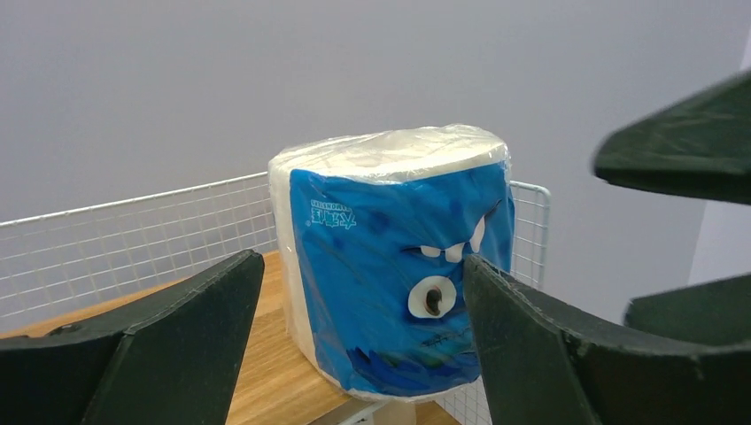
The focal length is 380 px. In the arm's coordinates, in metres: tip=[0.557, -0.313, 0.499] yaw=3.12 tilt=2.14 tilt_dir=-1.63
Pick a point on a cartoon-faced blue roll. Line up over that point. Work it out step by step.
Cartoon-faced blue roll: pixel (392, 201)
Spot straight below the gripper: (360, 260)
Error right in the image ~ 0.013 m
Error up in the image ~ -0.003 m
Image right, in the arm's axes = (cos(yaw), sin(yaw)) = (cos(3.12), sin(3.12)) = (-1.000, 0.022)
Image up, in the arm's axes = (-sin(yaw), cos(yaw)) = (-0.022, -1.000)
Move = error right * image right + error up * image up = 0.013 * (-1.000, 0.022) + (-0.003) * (-0.022, -1.000) = (-0.013, 0.003) m
New position = tip + move = (0.557, -0.313) + (-0.013, 0.003) = (0.544, -0.310) m
Distance to move = sqrt((-0.013)**2 + 0.003**2) = 0.013 m
Lined up to begin with (within 0.02 m)? 0.013 < 0.02, so yes
